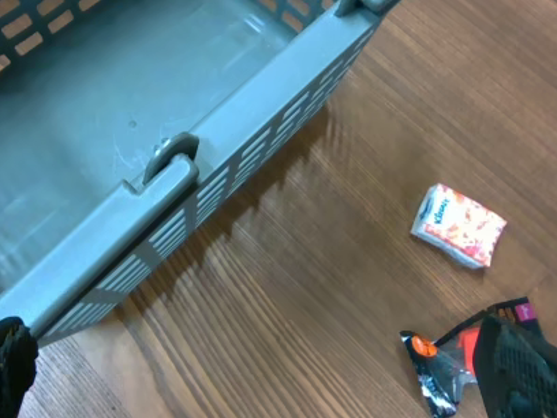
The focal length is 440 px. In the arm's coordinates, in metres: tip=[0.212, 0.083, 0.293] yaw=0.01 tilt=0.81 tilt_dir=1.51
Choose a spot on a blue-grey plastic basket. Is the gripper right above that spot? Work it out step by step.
Blue-grey plastic basket: at (70, 79)
Spot straight below the gripper: (224, 343)
Gap right in the image ≈ -0.155 m
Gap up in the image ≈ 0.234 m
Image right, in the arm's axes = (cos(yaw), sin(yaw)) = (cos(0.01), sin(0.01)) = (1.000, 0.010)
Image up, in the arm's axes = (-sin(yaw), cos(yaw)) = (-0.010, 1.000)
Move = gap right * image right + gap up * image up = -0.155 * (1.000, 0.010) + 0.234 * (-0.010, 1.000) = (-0.157, 0.232) m
New position = tip + move = (0.212, 0.083) + (-0.157, 0.232) = (0.055, 0.315) m
Length of the move = sqrt((-0.157)^2 + 0.232^2) = 0.280 m
Lined up (within 0.02 m)? 0.280 >= 0.02, so no
